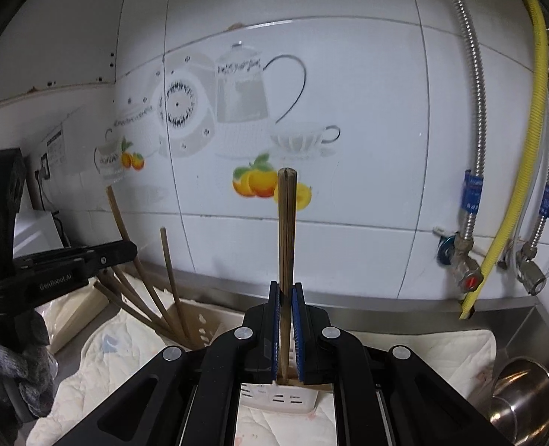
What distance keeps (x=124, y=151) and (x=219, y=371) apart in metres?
0.397

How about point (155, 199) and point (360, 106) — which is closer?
point (360, 106)

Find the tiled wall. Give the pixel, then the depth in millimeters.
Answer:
(358, 108), 209 millimeters

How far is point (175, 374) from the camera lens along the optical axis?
0.180 feet

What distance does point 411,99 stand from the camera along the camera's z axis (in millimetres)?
185

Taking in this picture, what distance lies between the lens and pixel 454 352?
0.775 ft

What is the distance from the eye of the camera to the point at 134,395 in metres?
0.044

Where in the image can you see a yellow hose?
[536, 127]

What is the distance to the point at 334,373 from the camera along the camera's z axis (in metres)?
0.062

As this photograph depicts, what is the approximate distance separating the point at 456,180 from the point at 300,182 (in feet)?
0.624

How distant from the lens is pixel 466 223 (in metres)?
0.186

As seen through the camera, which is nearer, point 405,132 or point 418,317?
point 405,132

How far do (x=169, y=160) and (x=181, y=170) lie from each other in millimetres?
27

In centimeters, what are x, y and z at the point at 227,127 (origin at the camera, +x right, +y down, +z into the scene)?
(-5.8, -11.7, 25.9)

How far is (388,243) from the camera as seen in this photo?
260 mm

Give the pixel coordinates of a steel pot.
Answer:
[521, 399]

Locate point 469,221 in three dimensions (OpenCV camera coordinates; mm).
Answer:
(210, -4, 181)

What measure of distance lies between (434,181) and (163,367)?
28.3 cm

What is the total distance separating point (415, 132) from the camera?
198 millimetres

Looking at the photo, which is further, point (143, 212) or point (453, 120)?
point (143, 212)
